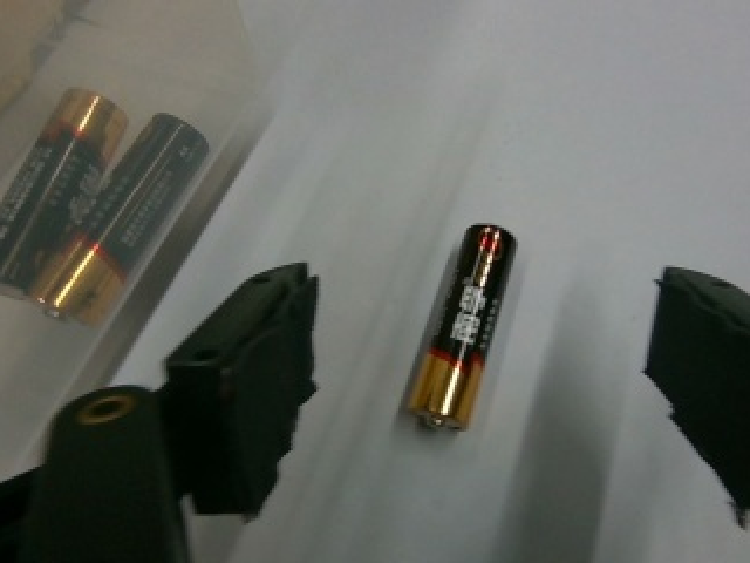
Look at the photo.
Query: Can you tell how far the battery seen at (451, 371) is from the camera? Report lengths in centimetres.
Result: It's roughly 11.3 centimetres from the lens.
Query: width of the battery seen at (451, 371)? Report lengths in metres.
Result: 0.013 metres
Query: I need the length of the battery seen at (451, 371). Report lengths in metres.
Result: Looks like 0.050 metres.
